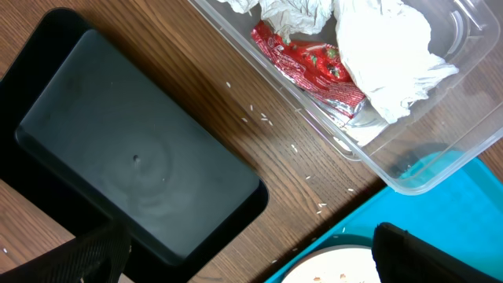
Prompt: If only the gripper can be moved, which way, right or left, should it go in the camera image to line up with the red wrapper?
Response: Right

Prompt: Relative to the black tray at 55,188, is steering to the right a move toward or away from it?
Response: Away from

